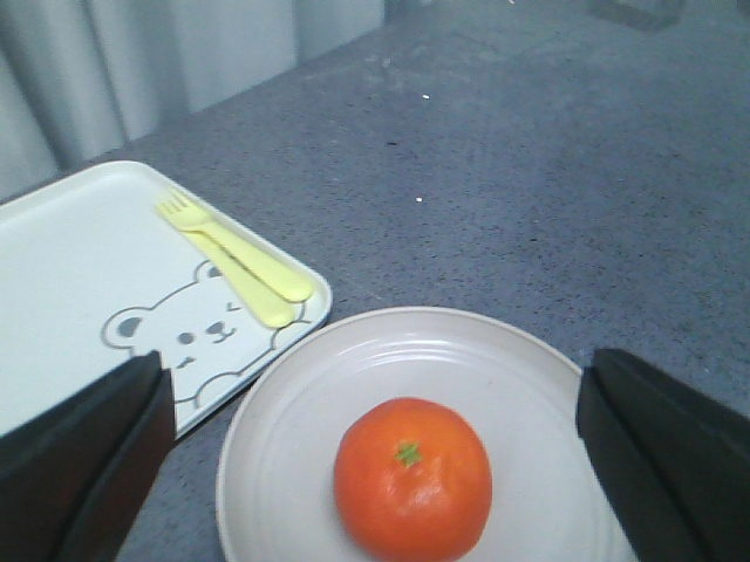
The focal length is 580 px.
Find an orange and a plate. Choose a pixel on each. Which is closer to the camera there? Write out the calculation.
Orange: pixel (413, 477), depth ≈ 23.2 cm
Plate: pixel (466, 362), depth ≈ 33.4 cm
Comparison: 23.2 < 33.4
Closer: orange
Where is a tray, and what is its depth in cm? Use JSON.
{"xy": [106, 286], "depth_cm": 37.4}
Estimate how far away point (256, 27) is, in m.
0.56
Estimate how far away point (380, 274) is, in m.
0.40
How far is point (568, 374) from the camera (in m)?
0.32
